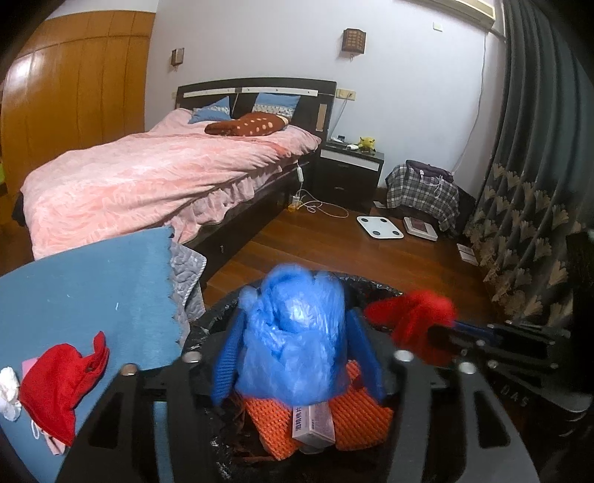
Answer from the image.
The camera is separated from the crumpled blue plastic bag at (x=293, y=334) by 110 mm.
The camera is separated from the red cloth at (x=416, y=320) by 165 mm.
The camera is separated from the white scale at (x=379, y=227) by 1575 mm.
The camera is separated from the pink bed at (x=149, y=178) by 611 mm.
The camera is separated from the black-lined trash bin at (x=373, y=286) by 334 mm.
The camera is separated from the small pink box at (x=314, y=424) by 227 mm.
